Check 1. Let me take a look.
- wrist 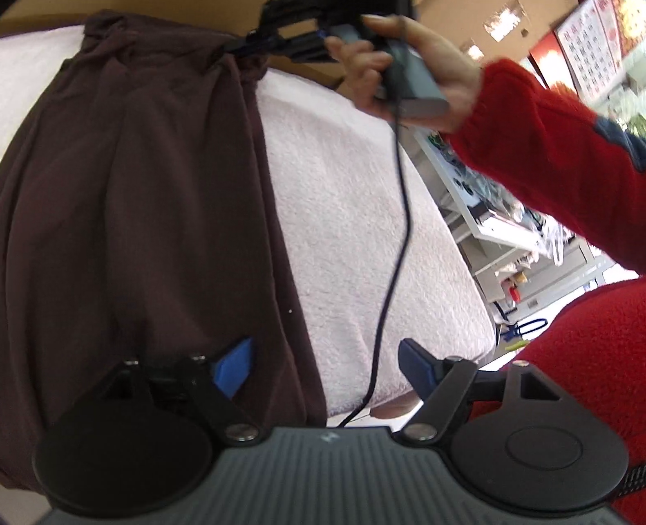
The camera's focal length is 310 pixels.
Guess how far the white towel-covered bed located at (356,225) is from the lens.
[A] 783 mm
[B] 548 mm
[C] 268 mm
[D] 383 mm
[C]
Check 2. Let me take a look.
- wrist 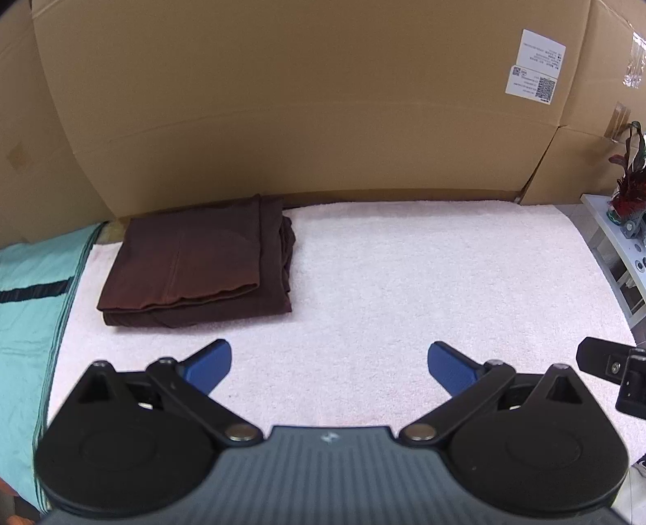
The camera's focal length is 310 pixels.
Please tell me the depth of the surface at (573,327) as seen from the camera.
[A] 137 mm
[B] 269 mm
[B]
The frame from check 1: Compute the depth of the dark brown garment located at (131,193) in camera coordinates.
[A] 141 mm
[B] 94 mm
[A]
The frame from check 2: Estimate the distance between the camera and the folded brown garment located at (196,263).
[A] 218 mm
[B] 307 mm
[B]
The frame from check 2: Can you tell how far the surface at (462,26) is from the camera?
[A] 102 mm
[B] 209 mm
[B]
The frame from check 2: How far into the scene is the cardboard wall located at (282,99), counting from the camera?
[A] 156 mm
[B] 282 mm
[B]
